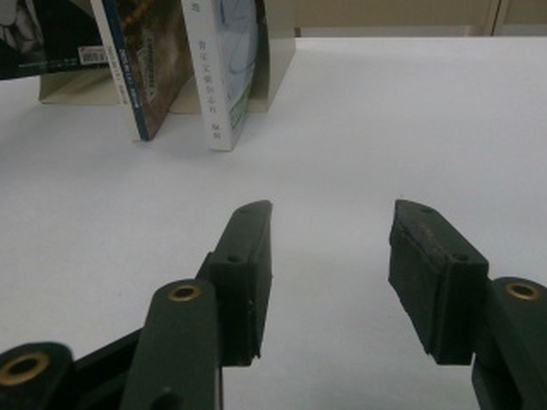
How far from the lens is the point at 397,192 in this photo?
0.201 meters

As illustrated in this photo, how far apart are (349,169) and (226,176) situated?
75 mm

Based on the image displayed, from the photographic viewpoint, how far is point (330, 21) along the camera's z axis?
4.769 ft

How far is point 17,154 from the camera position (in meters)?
0.285

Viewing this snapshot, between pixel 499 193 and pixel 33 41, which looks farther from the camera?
pixel 33 41

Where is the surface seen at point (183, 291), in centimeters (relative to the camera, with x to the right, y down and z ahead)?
(-1.7, 1.6, 7.1)

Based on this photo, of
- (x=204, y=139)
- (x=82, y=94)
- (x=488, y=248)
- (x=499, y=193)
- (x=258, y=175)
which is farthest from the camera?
(x=82, y=94)

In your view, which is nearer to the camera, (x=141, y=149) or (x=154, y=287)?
(x=154, y=287)

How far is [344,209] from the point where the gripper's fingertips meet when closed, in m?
0.088

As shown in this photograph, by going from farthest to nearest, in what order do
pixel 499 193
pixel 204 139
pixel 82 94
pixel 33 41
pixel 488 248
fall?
pixel 82 94 → pixel 33 41 → pixel 204 139 → pixel 499 193 → pixel 488 248

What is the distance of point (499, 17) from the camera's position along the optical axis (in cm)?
129.2

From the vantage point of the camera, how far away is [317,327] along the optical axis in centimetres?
14.8

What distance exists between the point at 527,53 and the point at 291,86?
0.213m

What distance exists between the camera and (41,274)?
0.191 m

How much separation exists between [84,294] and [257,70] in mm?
194

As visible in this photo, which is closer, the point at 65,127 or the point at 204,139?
the point at 204,139

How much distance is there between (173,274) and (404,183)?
0.433 ft

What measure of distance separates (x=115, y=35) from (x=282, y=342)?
0.665 feet

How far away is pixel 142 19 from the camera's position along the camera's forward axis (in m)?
0.252

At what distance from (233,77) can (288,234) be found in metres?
0.112

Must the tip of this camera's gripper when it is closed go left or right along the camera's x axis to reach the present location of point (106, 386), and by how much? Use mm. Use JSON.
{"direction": "left", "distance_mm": 45}

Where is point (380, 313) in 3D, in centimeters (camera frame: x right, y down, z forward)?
(4.4, 4.4, 14.9)

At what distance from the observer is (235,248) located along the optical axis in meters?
0.079

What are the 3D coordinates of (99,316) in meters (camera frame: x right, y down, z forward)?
(-0.075, 0.049, 0.167)

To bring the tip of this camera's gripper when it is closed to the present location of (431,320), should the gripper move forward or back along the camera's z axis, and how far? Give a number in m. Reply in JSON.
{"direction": "back", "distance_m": 0.038}

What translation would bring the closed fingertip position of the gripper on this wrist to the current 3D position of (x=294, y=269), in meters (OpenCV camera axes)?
(-0.007, 0.023, 0.060)

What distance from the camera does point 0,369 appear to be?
0.055 meters
